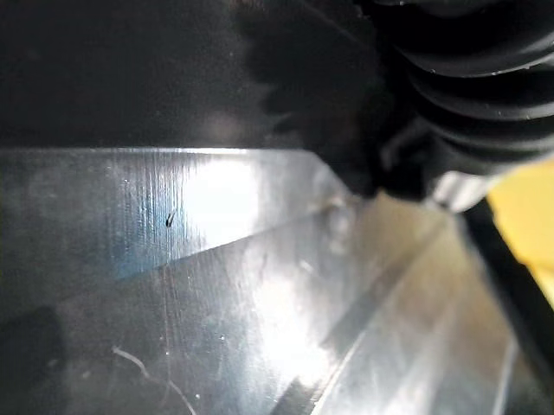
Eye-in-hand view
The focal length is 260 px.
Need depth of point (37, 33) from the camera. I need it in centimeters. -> 3.2 cm
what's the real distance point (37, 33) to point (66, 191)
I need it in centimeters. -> 2.1 cm
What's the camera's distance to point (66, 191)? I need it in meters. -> 0.039 m
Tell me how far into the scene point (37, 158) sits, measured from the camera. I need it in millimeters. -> 37 mm
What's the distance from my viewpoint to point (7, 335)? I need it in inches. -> 1.4 in
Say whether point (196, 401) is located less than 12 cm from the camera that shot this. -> yes
